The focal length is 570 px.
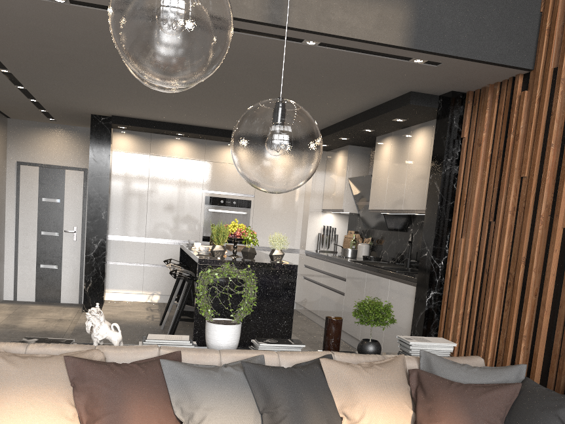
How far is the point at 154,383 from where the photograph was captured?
264cm

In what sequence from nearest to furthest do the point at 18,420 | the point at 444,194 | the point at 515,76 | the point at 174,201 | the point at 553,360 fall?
the point at 18,420, the point at 553,360, the point at 515,76, the point at 444,194, the point at 174,201

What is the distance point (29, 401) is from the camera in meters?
2.45

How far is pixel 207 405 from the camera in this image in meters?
2.61

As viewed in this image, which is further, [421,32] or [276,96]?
[276,96]

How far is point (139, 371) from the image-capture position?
267 cm

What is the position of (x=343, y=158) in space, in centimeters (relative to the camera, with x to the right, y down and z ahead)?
(78, -67, 756)

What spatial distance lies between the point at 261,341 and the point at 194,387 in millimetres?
807

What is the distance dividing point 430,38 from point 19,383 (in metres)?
3.04

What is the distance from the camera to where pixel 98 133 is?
7.47m

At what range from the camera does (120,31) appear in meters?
1.10

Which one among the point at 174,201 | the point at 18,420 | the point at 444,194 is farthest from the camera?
the point at 174,201

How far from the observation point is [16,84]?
19.7ft

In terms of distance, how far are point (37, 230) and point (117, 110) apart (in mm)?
2739

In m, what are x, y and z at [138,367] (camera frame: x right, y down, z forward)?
(-0.69, 0.75, 2.68)

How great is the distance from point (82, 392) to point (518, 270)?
9.10 feet

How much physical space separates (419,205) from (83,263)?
18.1 ft

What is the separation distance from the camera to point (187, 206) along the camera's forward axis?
8064mm

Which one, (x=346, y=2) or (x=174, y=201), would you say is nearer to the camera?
(x=346, y=2)

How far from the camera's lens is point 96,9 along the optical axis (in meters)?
3.52

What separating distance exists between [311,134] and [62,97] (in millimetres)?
5708

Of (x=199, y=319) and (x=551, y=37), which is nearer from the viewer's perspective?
(x=551, y=37)

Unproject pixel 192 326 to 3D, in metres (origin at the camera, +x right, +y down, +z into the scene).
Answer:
(-1.04, 1.31, 6.48)
